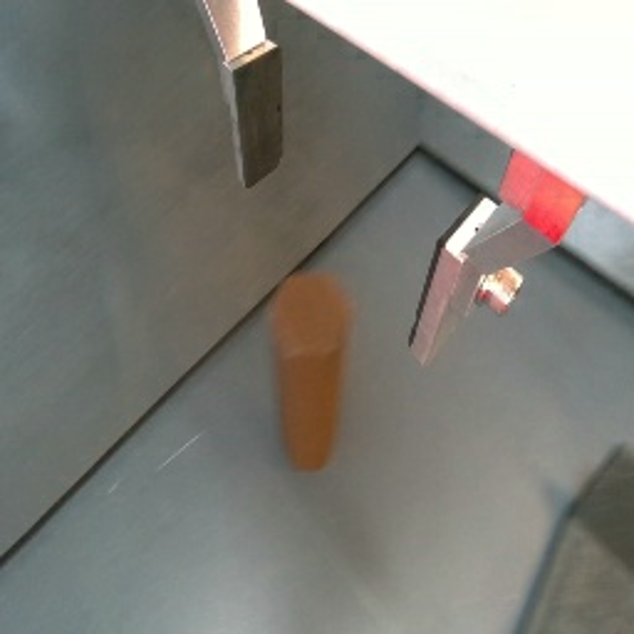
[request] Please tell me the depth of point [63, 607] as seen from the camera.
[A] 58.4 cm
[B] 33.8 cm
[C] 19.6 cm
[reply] [C] 19.6 cm
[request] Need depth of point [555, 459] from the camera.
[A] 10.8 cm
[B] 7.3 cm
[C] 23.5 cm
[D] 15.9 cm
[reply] [C] 23.5 cm
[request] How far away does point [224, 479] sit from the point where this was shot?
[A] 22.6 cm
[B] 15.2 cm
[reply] [A] 22.6 cm
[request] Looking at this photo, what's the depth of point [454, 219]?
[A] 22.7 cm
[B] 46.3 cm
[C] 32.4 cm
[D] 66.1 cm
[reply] [C] 32.4 cm
